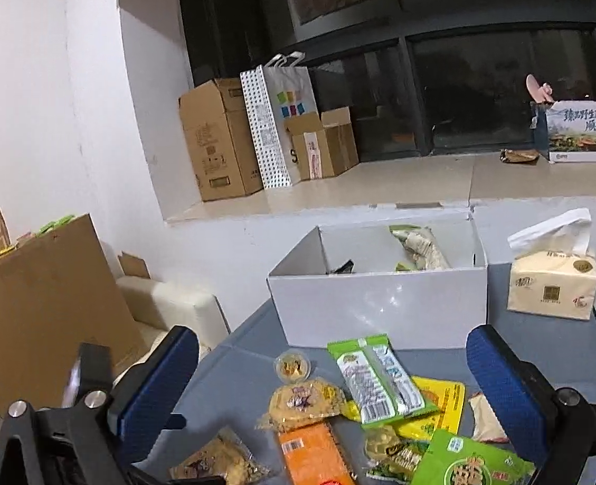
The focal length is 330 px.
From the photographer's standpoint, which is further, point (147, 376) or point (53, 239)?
point (53, 239)

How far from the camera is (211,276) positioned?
97.9cm

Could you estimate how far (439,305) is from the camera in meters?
0.352

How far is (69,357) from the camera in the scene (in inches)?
28.52

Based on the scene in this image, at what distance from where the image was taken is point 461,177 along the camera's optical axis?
0.657 metres

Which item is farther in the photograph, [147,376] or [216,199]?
[216,199]

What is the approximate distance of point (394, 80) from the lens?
0.978 m

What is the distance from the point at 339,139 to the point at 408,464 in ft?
3.145

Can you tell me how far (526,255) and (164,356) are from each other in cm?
44.9

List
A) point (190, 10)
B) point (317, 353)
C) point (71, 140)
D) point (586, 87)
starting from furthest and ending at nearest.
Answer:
point (71, 140) → point (190, 10) → point (586, 87) → point (317, 353)

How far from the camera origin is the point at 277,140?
967 millimetres

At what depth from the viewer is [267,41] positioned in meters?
1.235

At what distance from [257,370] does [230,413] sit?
8.4cm

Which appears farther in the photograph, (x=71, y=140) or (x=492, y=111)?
(x=71, y=140)

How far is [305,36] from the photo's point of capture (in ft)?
3.629

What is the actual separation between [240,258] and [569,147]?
91.6 cm

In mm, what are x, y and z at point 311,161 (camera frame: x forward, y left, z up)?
(1000, -39, 253)

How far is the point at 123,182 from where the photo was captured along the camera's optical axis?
1.069m

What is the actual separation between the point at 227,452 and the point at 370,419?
15.5 cm

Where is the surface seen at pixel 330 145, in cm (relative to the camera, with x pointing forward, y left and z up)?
(96.2, -9.6, 29.7)

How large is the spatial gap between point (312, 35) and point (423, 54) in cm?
45.3

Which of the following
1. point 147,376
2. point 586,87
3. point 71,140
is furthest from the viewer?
point 71,140

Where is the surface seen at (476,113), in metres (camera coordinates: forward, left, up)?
(0.880, -0.572, 0.420)
